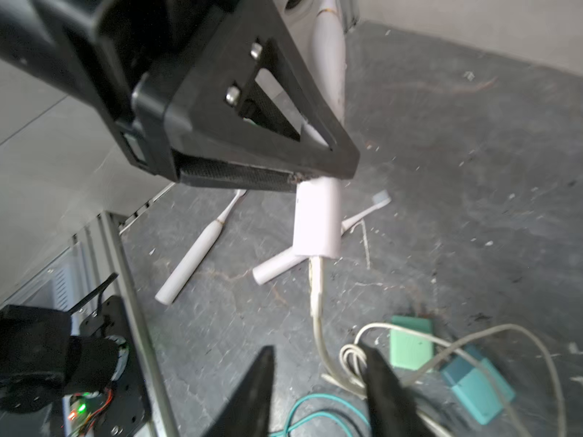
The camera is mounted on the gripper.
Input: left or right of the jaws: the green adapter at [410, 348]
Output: right
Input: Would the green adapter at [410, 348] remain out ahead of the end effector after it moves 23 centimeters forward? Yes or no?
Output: no
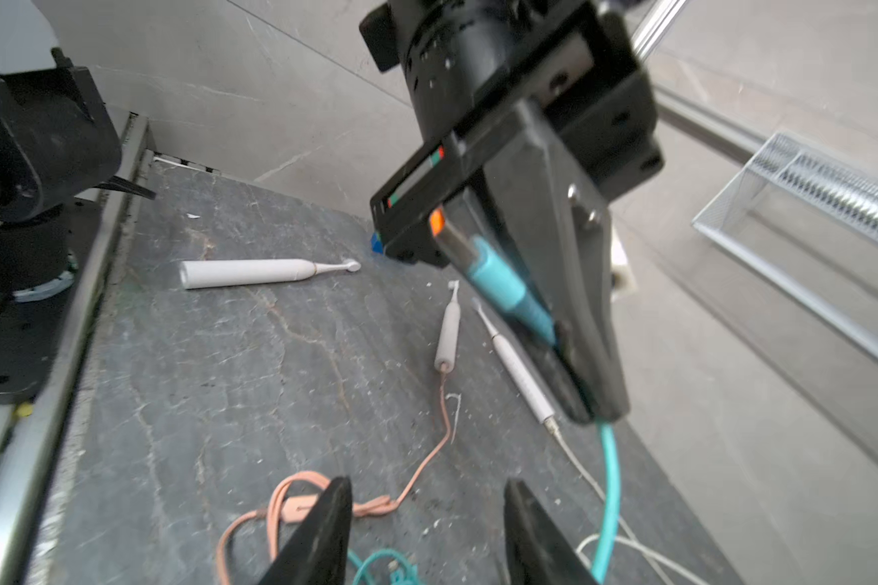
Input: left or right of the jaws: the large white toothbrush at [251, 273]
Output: left
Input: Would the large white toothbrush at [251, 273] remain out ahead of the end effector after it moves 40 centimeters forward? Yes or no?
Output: no
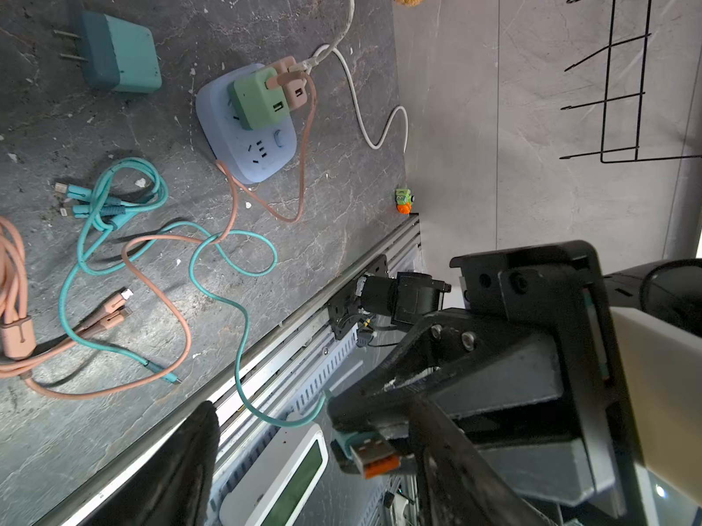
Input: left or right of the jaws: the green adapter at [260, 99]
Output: left
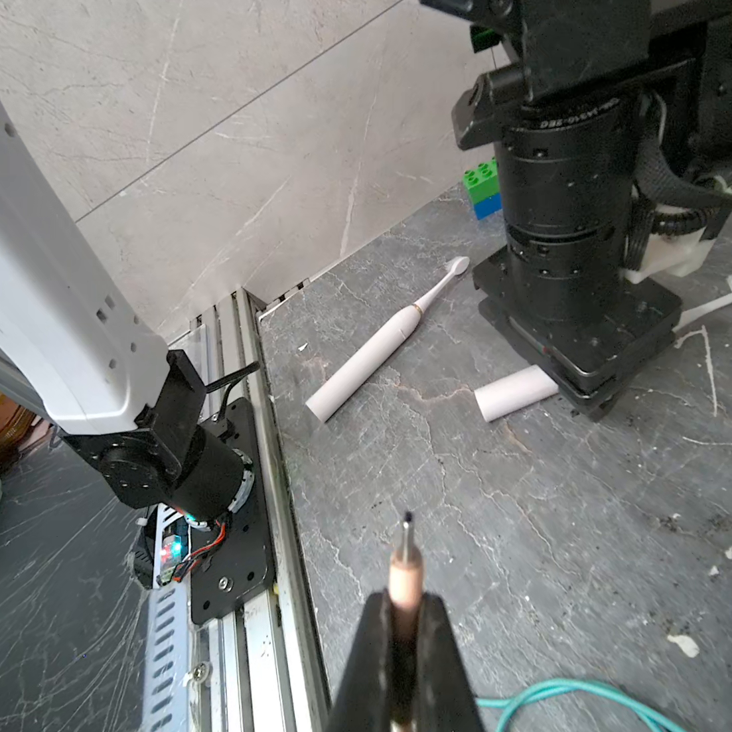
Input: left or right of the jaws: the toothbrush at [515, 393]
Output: right
